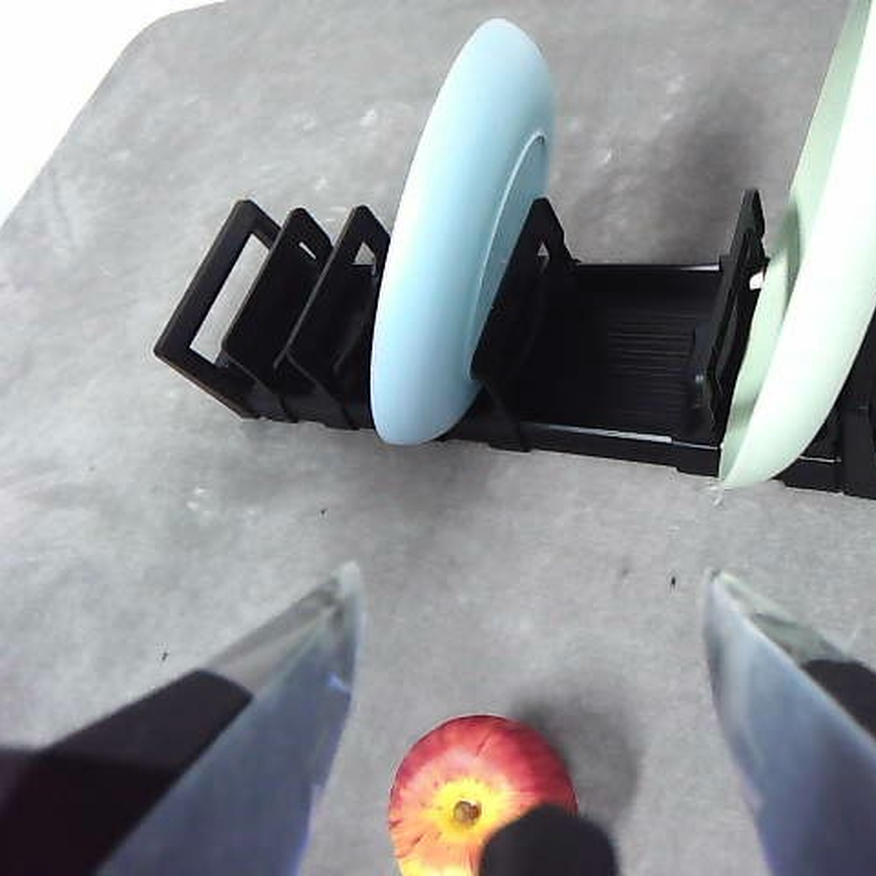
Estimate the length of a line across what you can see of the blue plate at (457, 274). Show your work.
True size ≈ 18.2 cm
Edges: (387, 443), (528, 36)
Size in pixels = √((528 - 387)² + (443 - 36)²) = 431 px
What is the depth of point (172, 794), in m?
0.074
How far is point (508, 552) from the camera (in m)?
0.419
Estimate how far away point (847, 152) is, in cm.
22.4
